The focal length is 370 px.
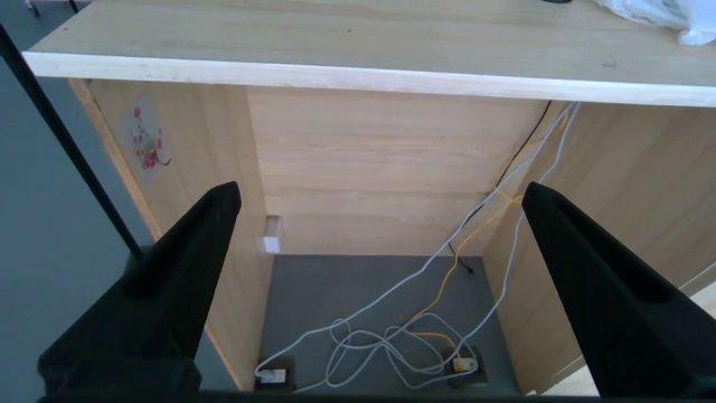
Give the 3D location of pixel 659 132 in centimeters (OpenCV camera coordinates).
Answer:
(53.5, -13.8, 66.4)

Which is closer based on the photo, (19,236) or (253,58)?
(253,58)

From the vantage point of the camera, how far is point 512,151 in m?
1.01

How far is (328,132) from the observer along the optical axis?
0.94m

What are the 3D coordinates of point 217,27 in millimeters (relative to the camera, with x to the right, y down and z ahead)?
(-116, -148, 300)

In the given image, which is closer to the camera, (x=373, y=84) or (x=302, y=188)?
(x=373, y=84)

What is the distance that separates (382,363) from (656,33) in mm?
1002

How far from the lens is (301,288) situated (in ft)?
4.05

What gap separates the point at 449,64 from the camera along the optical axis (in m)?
0.28

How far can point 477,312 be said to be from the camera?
1226 mm

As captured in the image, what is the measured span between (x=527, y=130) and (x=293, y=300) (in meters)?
0.85

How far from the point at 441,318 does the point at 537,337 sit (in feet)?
0.96

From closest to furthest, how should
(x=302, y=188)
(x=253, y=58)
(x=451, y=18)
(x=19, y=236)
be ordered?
(x=253, y=58) → (x=451, y=18) → (x=302, y=188) → (x=19, y=236)

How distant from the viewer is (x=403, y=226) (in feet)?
4.02

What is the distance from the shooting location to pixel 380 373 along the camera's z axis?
1093 mm

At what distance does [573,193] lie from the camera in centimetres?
88.0

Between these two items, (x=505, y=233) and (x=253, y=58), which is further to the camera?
(x=505, y=233)

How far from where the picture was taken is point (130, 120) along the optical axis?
0.35m

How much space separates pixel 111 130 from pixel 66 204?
1.35m

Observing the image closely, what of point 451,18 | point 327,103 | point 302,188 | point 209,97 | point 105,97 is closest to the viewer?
point 105,97

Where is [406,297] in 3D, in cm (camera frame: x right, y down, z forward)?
(15.7, 29.2, 124.1)

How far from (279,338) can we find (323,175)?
0.52 m

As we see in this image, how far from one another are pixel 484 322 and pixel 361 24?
1105 millimetres
